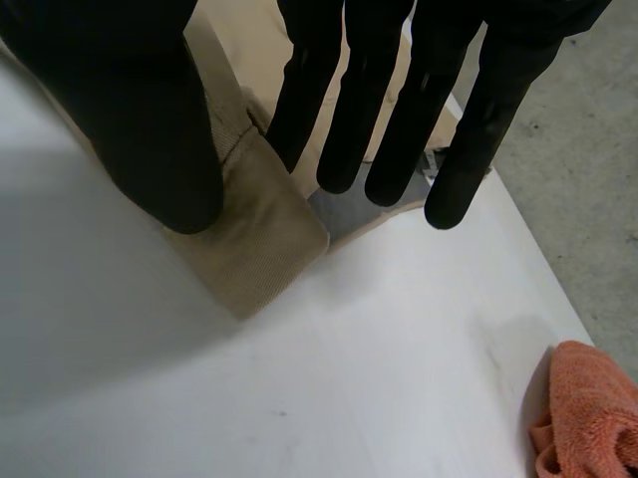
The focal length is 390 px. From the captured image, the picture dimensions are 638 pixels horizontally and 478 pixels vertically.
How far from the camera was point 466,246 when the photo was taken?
1.106 feet

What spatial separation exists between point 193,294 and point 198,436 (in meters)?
0.043

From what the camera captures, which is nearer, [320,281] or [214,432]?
[214,432]

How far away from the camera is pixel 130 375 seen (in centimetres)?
10.6

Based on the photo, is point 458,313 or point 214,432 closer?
point 214,432

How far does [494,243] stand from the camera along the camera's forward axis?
410 millimetres

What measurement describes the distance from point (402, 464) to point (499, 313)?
200 millimetres

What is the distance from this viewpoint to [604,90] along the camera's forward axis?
526mm

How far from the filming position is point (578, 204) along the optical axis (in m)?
0.557

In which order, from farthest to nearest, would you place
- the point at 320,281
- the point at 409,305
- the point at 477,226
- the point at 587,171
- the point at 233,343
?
the point at 587,171 → the point at 477,226 → the point at 409,305 → the point at 320,281 → the point at 233,343

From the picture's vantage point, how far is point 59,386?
9.4 centimetres

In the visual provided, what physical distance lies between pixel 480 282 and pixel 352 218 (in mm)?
165

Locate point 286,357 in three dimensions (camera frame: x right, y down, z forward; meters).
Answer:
(-0.011, 0.045, 0.146)

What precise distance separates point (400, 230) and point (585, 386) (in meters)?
0.153

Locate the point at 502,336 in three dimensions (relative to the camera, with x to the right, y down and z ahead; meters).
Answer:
(0.147, 0.079, 0.306)

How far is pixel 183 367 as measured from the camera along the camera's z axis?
0.117 meters

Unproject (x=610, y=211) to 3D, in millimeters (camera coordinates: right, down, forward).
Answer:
(407, -33, 536)

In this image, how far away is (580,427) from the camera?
0.213 meters

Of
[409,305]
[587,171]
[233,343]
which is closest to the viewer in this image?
[233,343]

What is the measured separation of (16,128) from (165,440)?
9.8 centimetres

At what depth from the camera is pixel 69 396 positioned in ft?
0.308

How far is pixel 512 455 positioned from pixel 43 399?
9.72 inches

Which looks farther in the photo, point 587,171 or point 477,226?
point 587,171
